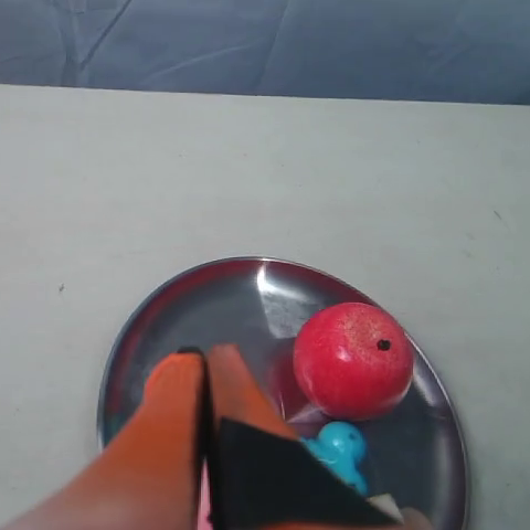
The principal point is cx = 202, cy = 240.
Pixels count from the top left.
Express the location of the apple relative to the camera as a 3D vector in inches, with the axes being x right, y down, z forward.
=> 3.7, 2.9, 13.6
